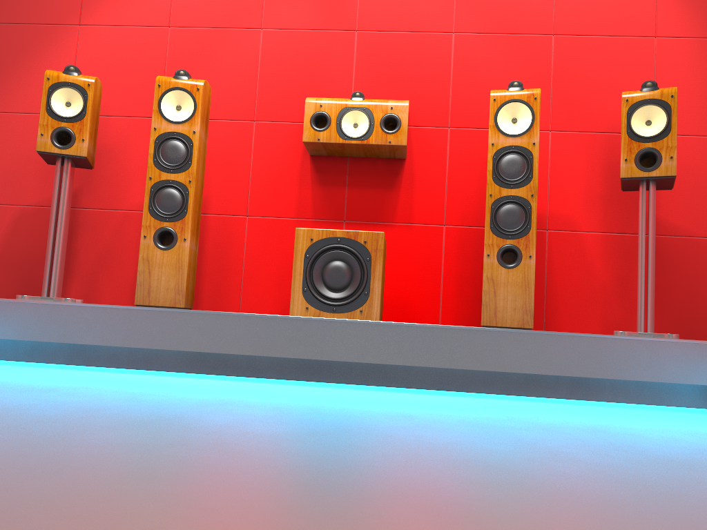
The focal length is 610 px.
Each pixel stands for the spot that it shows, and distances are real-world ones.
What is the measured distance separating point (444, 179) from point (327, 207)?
1.98 feet

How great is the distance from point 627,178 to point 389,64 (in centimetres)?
133

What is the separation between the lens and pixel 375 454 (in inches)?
44.5

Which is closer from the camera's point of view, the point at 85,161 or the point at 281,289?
the point at 85,161

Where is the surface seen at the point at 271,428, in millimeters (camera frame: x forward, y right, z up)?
(1337, -179, -357)

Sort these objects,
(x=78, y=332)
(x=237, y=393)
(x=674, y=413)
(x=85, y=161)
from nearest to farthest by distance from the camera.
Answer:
(x=237, y=393) → (x=674, y=413) → (x=78, y=332) → (x=85, y=161)

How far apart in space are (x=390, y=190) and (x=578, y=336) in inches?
49.7

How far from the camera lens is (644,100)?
8.15ft

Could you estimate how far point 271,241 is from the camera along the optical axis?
3.10m

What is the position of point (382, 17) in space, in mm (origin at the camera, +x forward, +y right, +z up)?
(3173, 149, 1283)

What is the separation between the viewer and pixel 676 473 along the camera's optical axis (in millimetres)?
1121

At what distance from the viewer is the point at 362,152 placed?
3.03 m

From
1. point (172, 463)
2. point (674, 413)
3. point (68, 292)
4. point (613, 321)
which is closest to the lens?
point (172, 463)

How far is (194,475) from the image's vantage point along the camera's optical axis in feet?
2.96

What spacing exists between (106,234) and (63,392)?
1628 millimetres

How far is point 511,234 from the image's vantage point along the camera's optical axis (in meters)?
2.48

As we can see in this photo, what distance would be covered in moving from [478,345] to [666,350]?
25.6 inches

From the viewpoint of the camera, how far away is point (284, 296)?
307 centimetres

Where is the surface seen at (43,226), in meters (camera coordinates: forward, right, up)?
(3.20, -1.62, 0.20)

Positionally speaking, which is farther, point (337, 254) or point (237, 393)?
point (337, 254)

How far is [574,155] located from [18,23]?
3031 millimetres

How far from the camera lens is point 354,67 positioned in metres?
3.16

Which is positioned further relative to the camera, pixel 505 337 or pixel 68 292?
pixel 68 292
